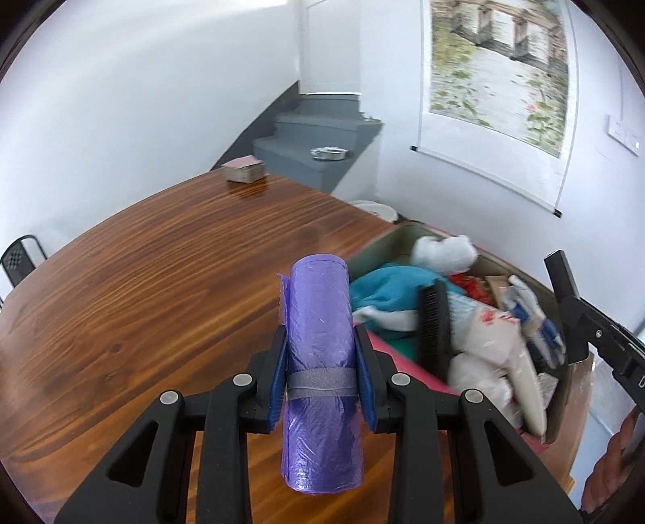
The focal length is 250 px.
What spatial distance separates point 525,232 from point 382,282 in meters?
1.045

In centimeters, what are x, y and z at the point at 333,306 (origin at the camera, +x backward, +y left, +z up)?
(-11.1, -0.7, -1.7)

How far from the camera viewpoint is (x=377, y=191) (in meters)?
1.495

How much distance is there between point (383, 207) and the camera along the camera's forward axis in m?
1.358

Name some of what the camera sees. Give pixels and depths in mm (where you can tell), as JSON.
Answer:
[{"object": "box", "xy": [560, 405]}, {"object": "purple bag roll", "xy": [323, 363], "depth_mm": 93}]

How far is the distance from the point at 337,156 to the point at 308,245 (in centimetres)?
105.0

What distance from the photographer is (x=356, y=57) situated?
1155mm

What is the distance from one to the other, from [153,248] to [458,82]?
1244mm

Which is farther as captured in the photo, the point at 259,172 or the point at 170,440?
the point at 259,172

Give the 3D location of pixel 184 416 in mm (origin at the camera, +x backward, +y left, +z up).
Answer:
(-61, 43, -47)

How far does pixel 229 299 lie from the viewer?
10.99 inches

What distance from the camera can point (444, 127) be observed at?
90.8cm

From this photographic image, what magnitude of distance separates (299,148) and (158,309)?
1.473 meters

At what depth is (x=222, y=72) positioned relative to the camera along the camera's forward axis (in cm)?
126.6

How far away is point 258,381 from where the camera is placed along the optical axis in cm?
8.0

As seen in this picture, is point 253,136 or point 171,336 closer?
point 171,336

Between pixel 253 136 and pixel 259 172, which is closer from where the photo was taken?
pixel 259 172

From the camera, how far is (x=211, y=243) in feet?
1.216
